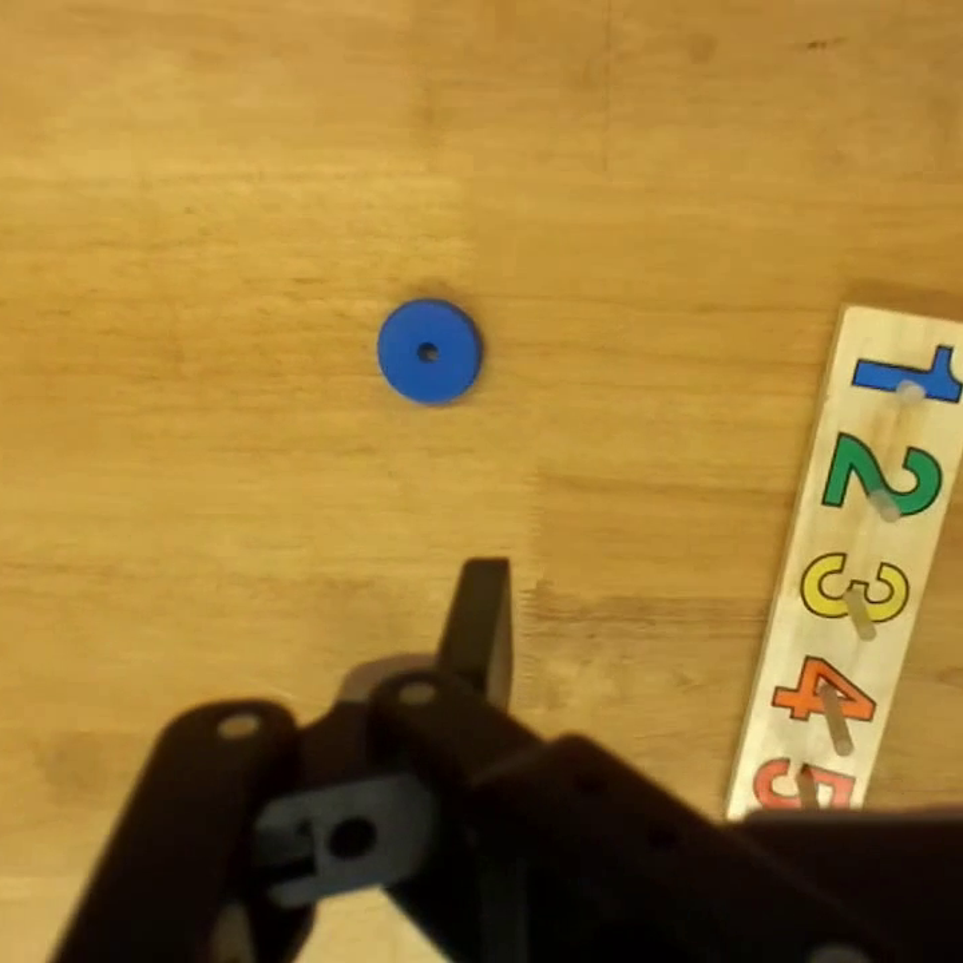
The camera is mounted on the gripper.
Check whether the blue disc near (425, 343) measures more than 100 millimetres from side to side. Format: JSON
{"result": false}
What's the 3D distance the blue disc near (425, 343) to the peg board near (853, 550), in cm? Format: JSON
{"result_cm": 18.0}
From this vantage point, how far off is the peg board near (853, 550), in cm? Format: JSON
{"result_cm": 37.6}
